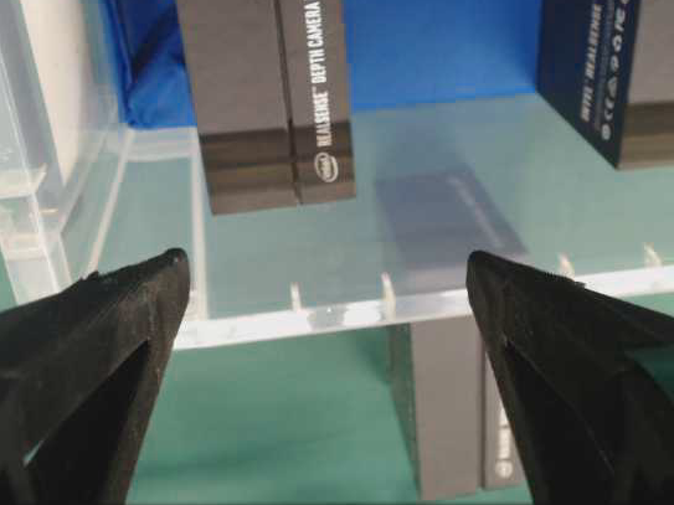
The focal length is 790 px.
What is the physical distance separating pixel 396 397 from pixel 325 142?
221 millimetres

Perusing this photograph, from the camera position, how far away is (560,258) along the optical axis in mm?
273

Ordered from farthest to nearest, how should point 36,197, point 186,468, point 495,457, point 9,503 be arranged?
1. point 186,468
2. point 495,457
3. point 36,197
4. point 9,503

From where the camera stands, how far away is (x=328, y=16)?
0.833 ft

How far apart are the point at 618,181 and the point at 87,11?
21.4 cm

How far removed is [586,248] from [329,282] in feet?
0.299

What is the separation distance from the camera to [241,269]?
0.270m

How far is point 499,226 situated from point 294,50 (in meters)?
0.098

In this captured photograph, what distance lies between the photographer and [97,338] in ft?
0.380

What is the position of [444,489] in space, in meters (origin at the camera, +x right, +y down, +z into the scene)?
(0.055, 0.122, 0.409)

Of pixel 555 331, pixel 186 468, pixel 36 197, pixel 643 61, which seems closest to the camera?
pixel 555 331

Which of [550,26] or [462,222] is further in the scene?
[550,26]

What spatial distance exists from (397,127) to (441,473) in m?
0.177

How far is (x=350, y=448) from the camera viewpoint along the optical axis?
1.671ft

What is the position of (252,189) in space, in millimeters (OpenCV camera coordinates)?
(-30, -23, 281)

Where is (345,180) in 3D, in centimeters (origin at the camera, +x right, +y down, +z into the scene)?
(0.3, -2.6, 28.5)

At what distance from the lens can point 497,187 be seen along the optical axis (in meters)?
0.311

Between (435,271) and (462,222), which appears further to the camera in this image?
(462,222)

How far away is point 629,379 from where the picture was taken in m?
0.095

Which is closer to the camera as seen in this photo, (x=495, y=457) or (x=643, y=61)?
(x=643, y=61)

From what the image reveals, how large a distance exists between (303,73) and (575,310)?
0.165m

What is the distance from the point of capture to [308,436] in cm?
49.8

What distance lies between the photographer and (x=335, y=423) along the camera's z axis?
49.7 cm
